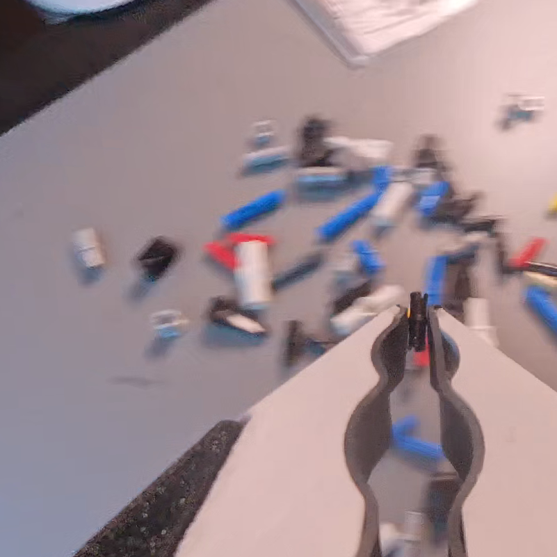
[request] Pick the nearer of the spot at pixel (416, 249) and the spot at pixel (236, 501). Answer in a sentence.
[reply] When the spot at pixel (416, 249) and the spot at pixel (236, 501) are compared by distance to the camera, the closer is the spot at pixel (236, 501).
[request] How far are the spot at pixel (17, 275) and the spot at pixel (327, 238) from each other? Answer in a sentence.
[reply] Between the spot at pixel (17, 275) and the spot at pixel (327, 238), the distance is 4.4 in.
[request] Going by depth from the camera, is the spot at pixel (74, 259) the nearer one relative to the spot at pixel (464, 456)?
[reply] Nope.
[request] the spot at pixel (522, 304) vs the spot at pixel (17, 275), which is further away
Answer in a sentence.
[reply] Between the spot at pixel (17, 275) and the spot at pixel (522, 304), the one that lies farther from the camera is the spot at pixel (17, 275).
[request] Tell me the distance from the camera to the spot at pixel (327, 238). Answer in a sentence.
[reply] In camera coordinates, the spot at pixel (327, 238) has a depth of 8.7 in.
[request] Measure the straight-line distance from the spot at pixel (74, 259) to the spot at pixel (236, 501). Answer in a sentence.
[reply] Between the spot at pixel (74, 259) and the spot at pixel (236, 501), the distance is 6.7 in.
[request] How far is the spot at pixel (464, 456) from the spot at pixel (416, 249)? Answer in a sentence.
[reply] The spot at pixel (416, 249) lies at a distance from the spot at pixel (464, 456) of about 4.9 in.
